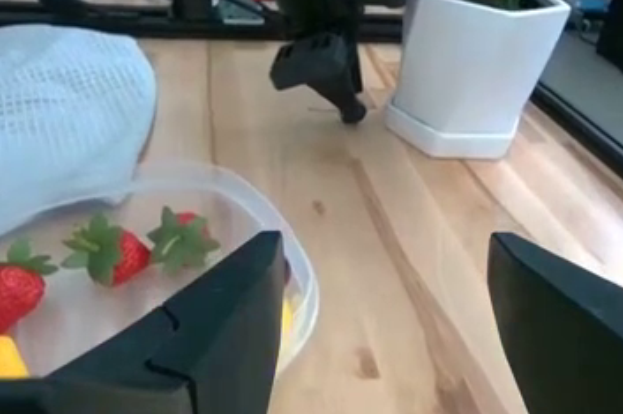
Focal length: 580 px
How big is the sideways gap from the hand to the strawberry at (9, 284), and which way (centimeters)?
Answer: Left by 17.5 centimeters
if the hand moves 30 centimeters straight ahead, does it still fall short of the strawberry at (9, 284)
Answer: No
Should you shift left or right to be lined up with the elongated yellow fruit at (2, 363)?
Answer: Left
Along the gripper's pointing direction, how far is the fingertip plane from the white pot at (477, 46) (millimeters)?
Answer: 337 millimeters
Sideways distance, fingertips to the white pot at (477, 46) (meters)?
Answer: Right by 0.087 meters
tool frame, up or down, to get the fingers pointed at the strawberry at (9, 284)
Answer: Down
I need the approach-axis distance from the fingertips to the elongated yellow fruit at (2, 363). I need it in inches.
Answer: 4.0 inches
